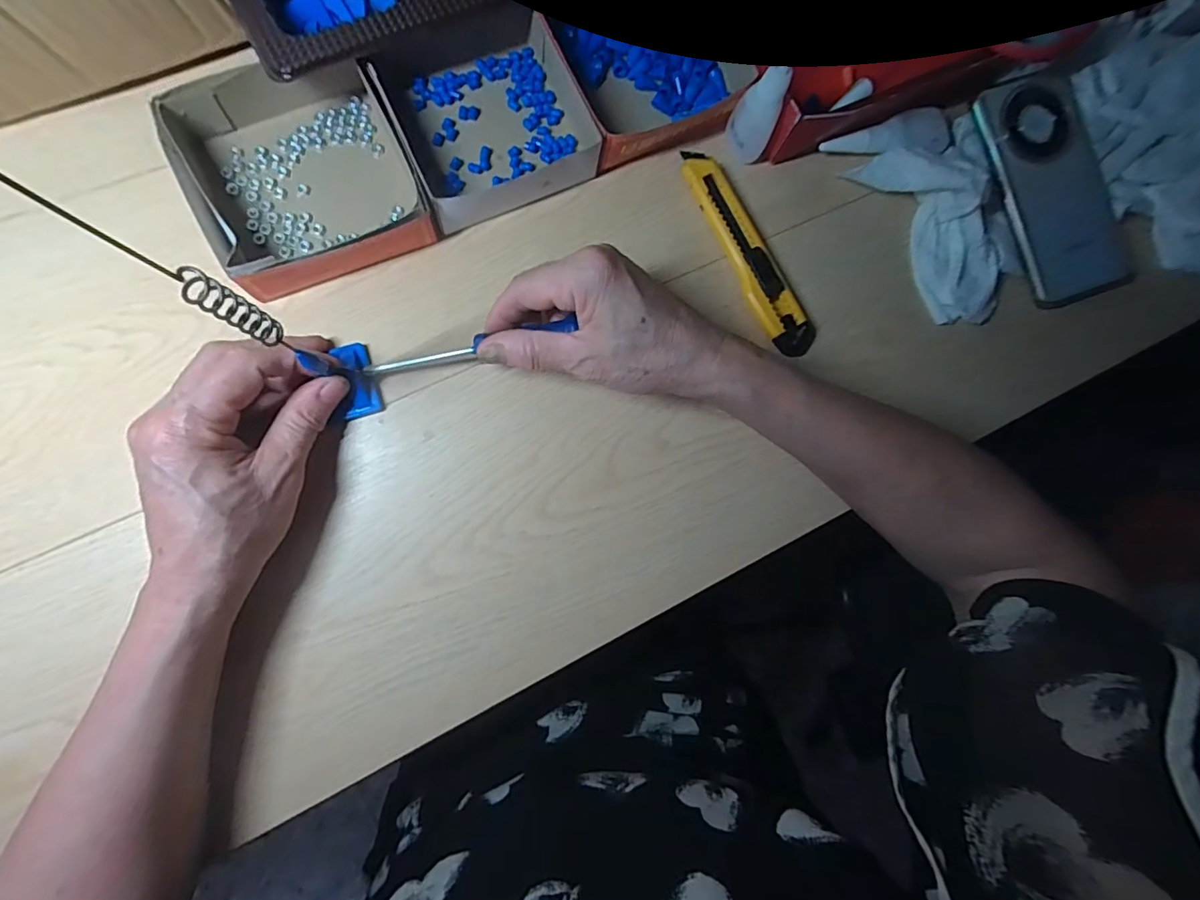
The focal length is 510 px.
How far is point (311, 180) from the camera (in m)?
0.291
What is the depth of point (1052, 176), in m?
0.372
